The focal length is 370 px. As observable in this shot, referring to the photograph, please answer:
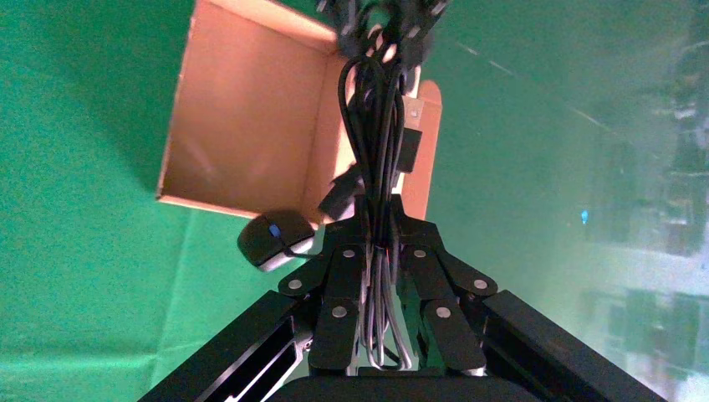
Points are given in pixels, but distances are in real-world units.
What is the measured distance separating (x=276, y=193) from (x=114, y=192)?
17.3 centimetres

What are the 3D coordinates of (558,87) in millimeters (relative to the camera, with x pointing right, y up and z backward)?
(471, 275, -847)

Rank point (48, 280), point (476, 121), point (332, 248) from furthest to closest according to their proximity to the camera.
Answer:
point (476, 121) → point (48, 280) → point (332, 248)

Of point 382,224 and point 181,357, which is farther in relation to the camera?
point 181,357

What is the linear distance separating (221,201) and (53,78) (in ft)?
0.630

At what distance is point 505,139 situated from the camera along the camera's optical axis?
2.411ft

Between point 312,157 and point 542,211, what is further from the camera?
point 542,211

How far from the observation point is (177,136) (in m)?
0.400

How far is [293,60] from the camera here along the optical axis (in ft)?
1.554

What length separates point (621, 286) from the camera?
1.054 m

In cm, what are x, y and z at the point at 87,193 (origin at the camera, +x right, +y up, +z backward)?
(-26.6, 1.1, -35.7)

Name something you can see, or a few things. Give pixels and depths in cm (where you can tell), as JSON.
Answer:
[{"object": "mouse", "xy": [276, 238]}, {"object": "power cord", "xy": [376, 100]}, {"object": "box", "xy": [243, 116], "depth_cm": 44.0}]

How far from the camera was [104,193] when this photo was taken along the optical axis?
1.197 feet

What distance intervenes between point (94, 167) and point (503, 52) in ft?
2.371

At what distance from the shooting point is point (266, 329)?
0.088m

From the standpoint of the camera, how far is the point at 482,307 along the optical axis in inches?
3.79

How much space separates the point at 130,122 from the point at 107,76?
48 millimetres

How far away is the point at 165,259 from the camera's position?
0.396m
